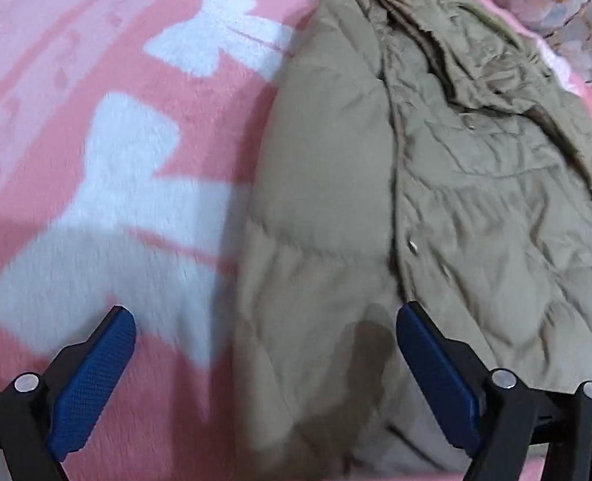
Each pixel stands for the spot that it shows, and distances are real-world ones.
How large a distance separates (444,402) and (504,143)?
8.08 inches

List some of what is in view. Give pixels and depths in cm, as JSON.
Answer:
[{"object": "pink blanket", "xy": [2, 120], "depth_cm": 11.7}, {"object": "khaki padded jacket", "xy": [450, 201], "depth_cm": 17.3}]

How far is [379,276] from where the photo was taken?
0.461ft

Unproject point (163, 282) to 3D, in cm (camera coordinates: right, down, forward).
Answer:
(-4.8, 1.6, 12.6)

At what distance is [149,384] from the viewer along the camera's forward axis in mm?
109

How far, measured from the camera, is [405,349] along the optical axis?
112mm

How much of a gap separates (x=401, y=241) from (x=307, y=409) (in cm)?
7.8

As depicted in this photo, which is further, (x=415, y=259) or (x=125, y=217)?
(x=415, y=259)

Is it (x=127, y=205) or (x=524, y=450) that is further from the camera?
(x=127, y=205)

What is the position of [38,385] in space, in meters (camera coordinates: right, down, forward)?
(-0.057, 0.035, 0.061)

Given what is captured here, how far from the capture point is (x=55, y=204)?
4.63 inches

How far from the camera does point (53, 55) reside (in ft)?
0.461

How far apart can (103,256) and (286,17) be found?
0.218 meters

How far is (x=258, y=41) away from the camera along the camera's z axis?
0.205 m

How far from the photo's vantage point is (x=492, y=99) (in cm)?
22.6

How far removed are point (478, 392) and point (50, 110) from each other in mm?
193

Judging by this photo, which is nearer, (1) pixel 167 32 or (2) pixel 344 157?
(2) pixel 344 157

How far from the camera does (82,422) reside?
0.222ft
